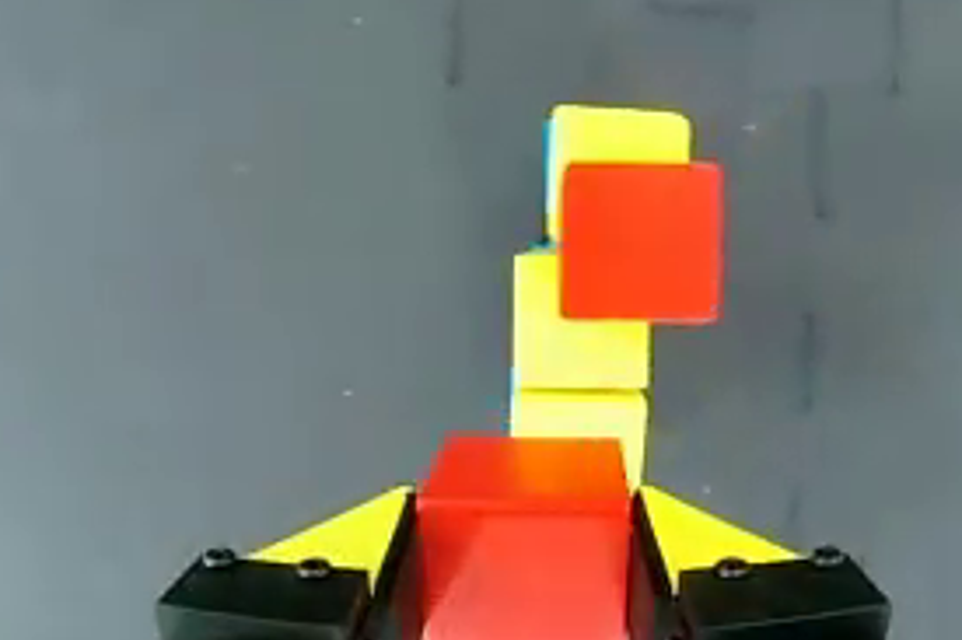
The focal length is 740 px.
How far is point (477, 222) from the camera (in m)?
0.254
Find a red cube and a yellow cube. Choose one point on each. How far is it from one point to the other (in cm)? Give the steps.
Red cube: pixel (641, 222), depth ≈ 13.5 cm
Yellow cube: pixel (592, 414), depth ≈ 16.5 cm
Gap across the image ≈ 4.4 cm
Depth gap = 16.5 - 13.5 = 3.0 cm
Total distance = √(gap across the image² + depth gap²) = √(4.4² + 3.0²) = 5.3 cm
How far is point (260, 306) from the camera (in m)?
0.256
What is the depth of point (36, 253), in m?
0.257
